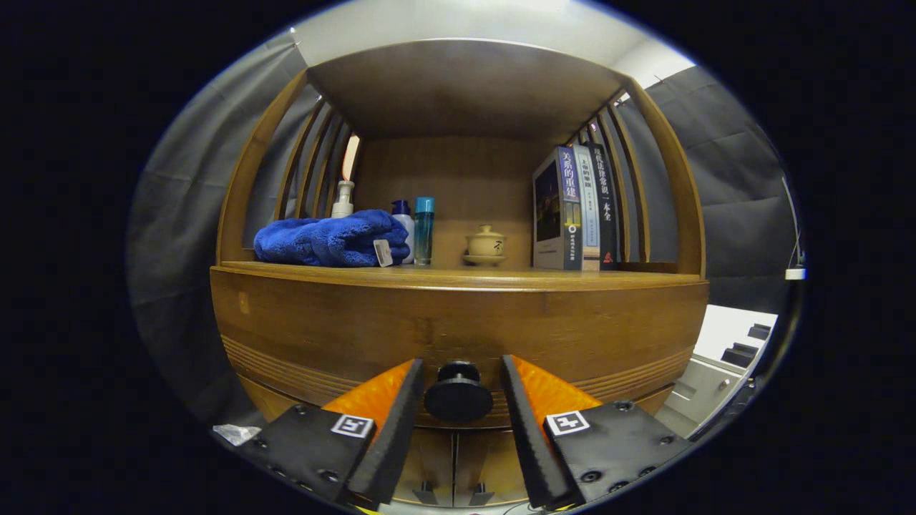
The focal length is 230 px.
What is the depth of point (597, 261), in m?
0.34
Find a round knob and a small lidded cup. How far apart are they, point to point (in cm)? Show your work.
Round knob: pixel (459, 391), depth ~ 10.7 cm
Small lidded cup: pixel (486, 243), depth ~ 42.9 cm
Difference in the image plane ~ 13.2 cm
Depth difference = 42.9 - 10.7 = 32.2 cm
Distance = sqrt(difference in the image plane**2 + depth difference**2) = sqrt(13.2**2 + 32.2**2) = 34.8 cm
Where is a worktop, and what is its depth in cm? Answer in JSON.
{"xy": [459, 277], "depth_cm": 16.0}
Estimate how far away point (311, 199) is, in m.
0.34
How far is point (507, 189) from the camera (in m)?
0.52
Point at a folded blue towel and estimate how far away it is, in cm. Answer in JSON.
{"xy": [329, 239], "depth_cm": 18.7}
